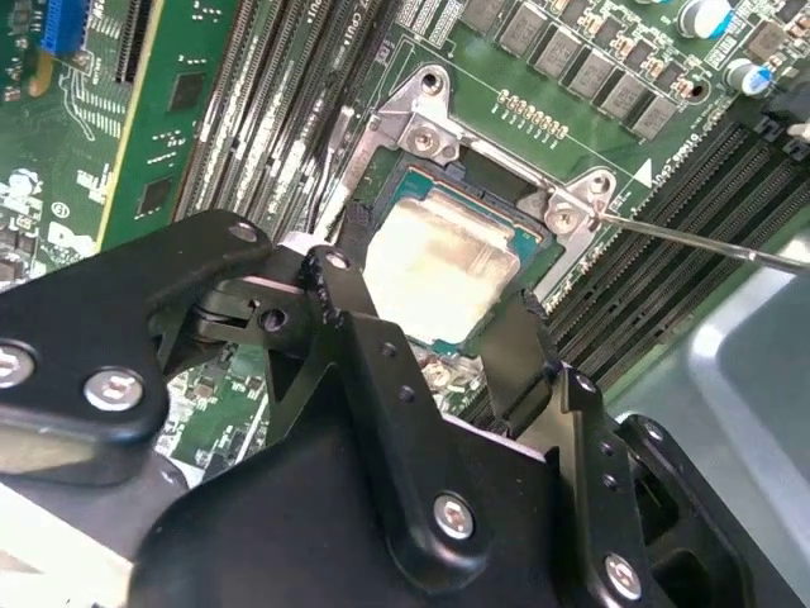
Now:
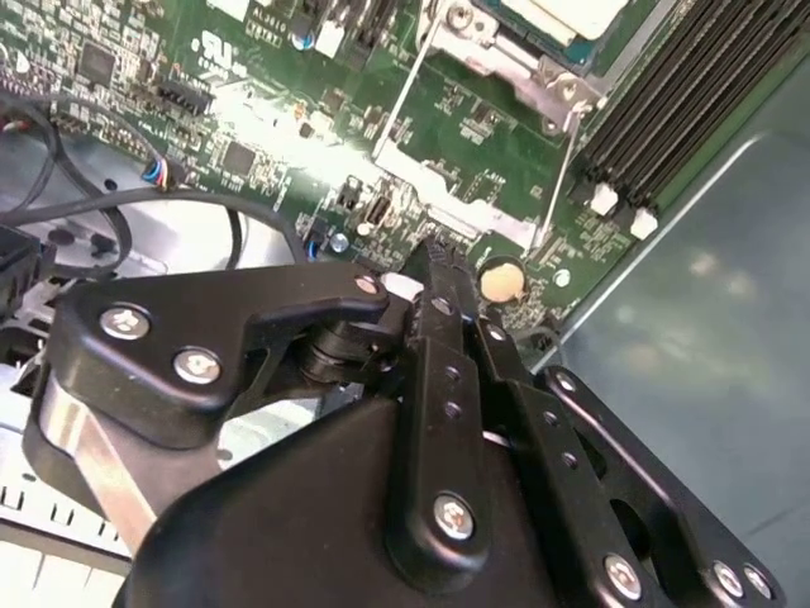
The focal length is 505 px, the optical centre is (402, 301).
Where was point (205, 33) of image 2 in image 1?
hidden
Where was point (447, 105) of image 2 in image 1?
hidden
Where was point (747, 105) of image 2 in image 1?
[624, 378]
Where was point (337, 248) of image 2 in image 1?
hidden
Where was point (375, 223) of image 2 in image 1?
hidden
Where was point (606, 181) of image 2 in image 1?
hidden
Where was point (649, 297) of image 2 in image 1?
hidden
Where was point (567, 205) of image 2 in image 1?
hidden
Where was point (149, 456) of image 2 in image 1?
on the gripper
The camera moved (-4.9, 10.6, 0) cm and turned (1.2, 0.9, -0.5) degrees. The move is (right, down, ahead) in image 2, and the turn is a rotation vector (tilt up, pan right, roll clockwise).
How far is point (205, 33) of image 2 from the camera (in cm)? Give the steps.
Match in image 1: hidden, so can't triangulate
Depth ≈ 17.7 cm
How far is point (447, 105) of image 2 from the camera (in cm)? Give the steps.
Match in image 1: hidden, so can't triangulate
Depth ≈ 18.8 cm
